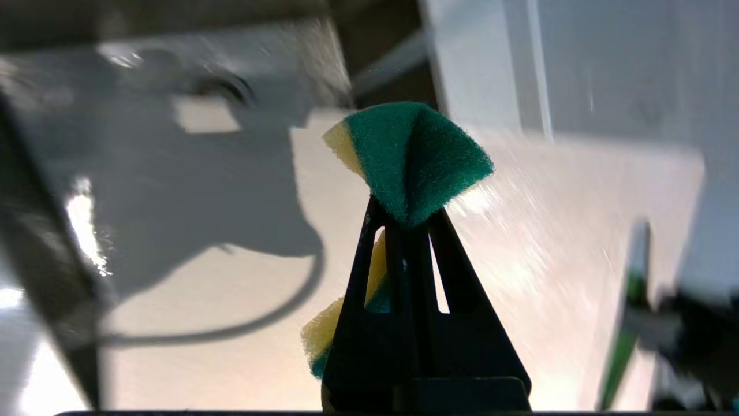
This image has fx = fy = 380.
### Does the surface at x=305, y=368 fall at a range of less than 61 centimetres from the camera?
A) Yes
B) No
A

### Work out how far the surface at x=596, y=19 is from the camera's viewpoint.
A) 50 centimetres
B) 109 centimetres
A

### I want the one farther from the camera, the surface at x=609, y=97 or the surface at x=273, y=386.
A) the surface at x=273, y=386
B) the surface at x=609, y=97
B

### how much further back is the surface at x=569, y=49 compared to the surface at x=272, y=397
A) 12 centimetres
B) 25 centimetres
A

